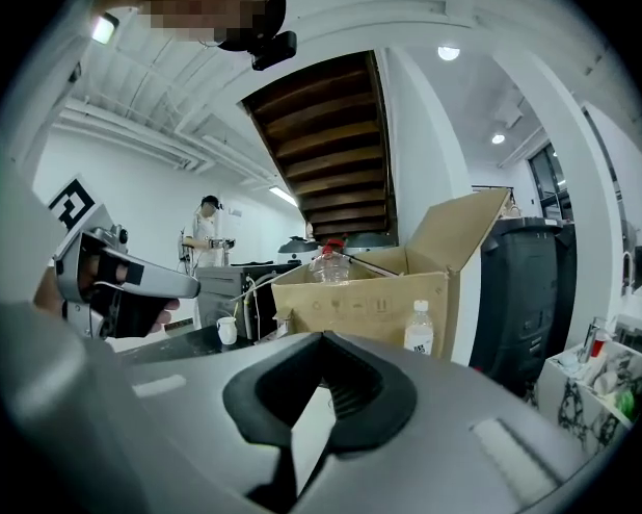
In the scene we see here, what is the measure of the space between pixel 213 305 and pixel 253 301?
334mm

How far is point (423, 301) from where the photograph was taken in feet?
0.989

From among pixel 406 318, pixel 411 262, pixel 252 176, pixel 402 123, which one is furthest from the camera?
pixel 252 176

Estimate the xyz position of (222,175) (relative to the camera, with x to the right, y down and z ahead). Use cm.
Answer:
(-172.1, -141.6, 230.7)

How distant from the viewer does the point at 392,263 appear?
0.851 meters

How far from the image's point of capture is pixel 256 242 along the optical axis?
3088 millimetres

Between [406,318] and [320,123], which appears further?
[320,123]

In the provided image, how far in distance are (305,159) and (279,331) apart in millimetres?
1889

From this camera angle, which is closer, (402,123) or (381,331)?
(381,331)

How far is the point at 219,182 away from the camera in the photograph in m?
2.269

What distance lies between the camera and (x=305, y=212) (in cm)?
233.1

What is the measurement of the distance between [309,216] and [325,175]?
29.69 inches

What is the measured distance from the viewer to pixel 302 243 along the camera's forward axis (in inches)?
63.99

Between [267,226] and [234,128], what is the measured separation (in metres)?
2.202

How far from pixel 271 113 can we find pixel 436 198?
67.79 inches

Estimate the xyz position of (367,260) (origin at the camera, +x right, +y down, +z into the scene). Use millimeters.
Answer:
(271, 22, 897)

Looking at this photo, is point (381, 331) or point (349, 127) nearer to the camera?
point (381, 331)

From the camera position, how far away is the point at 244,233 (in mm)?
2832

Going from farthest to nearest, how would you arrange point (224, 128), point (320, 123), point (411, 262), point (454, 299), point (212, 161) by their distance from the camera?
1. point (212, 161)
2. point (224, 128)
3. point (320, 123)
4. point (411, 262)
5. point (454, 299)

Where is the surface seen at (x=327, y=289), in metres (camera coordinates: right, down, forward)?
(0.018, 0.090, 0.425)

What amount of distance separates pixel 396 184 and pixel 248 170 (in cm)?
222.0

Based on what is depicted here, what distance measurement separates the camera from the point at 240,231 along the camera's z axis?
274.0 cm

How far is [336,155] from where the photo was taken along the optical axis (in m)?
1.583
